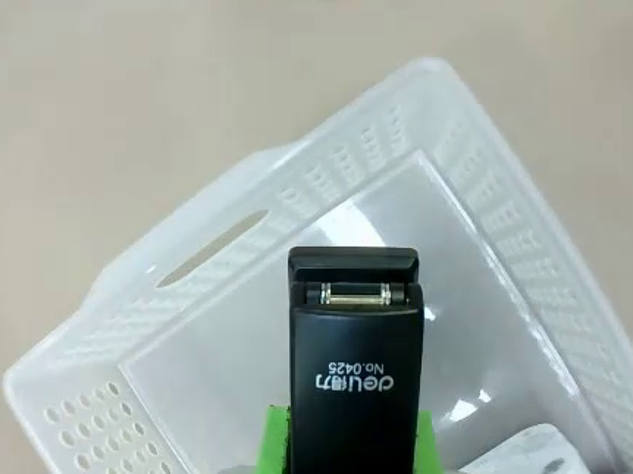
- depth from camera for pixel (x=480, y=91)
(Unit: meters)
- ~0.228 meters
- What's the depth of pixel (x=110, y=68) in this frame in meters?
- ~0.282 meters
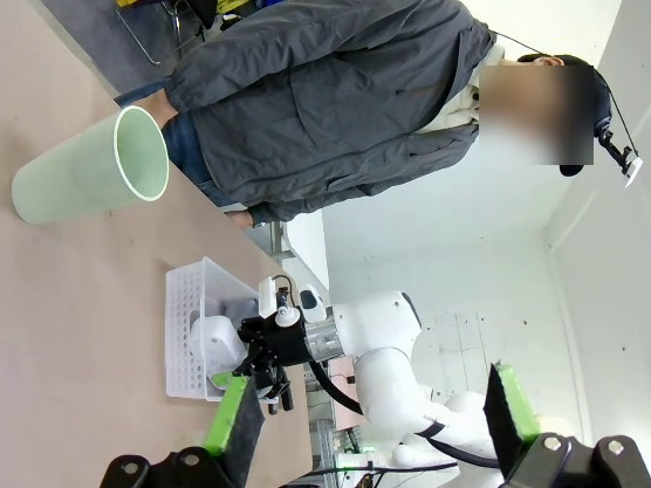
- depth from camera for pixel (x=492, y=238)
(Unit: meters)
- ~3.869 meters
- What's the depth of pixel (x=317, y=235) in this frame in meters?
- ~1.918 meters
